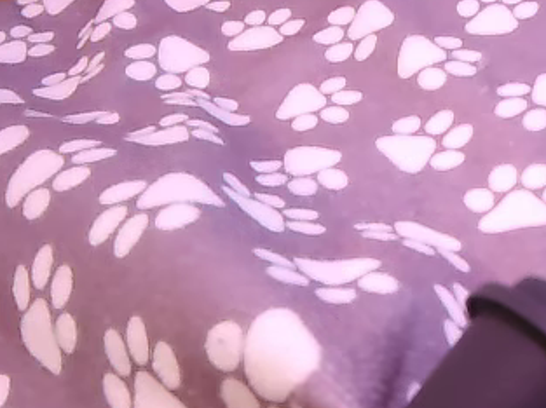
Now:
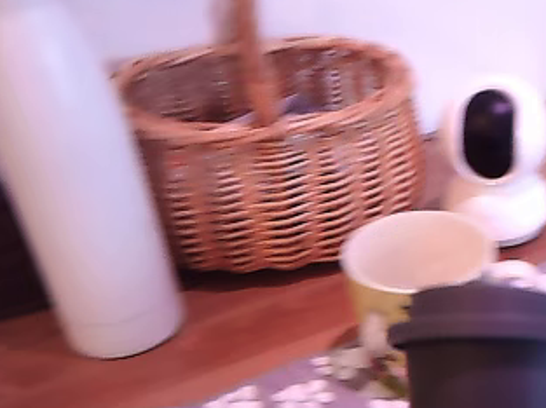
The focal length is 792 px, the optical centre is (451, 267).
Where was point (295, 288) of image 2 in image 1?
out of view
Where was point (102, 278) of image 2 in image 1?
out of view
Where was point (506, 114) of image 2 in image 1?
out of view
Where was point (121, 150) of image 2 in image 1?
out of view
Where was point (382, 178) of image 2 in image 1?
out of view
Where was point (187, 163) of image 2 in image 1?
out of view
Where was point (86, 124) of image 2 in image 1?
out of view
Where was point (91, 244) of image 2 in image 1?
out of view
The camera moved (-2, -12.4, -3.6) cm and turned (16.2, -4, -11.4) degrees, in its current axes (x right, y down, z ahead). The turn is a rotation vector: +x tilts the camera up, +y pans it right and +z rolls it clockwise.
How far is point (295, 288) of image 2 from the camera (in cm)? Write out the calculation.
Same point in image 1: out of view, so can't triangulate
Depth ≈ 53.9 cm
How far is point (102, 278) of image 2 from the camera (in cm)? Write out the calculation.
Same point in image 1: out of view, so can't triangulate
Depth ≈ 44.5 cm
